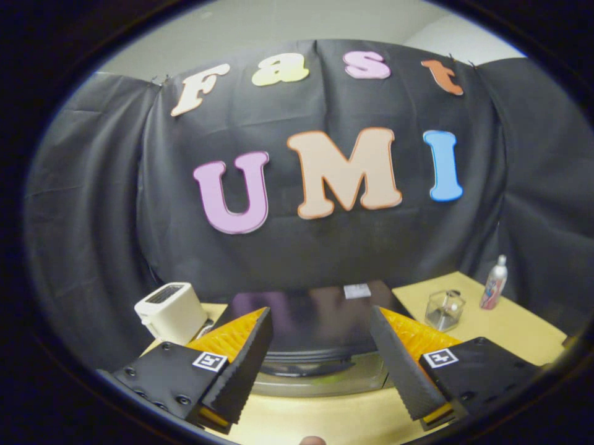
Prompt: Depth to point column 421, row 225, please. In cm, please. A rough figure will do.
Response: 65 cm

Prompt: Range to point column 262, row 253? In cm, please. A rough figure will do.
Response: 69 cm

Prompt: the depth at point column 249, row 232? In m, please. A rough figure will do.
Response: 0.68 m

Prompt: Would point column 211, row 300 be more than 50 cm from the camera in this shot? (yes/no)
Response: yes

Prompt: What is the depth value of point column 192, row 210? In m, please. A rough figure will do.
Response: 0.69 m

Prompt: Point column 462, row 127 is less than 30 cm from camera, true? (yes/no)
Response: no

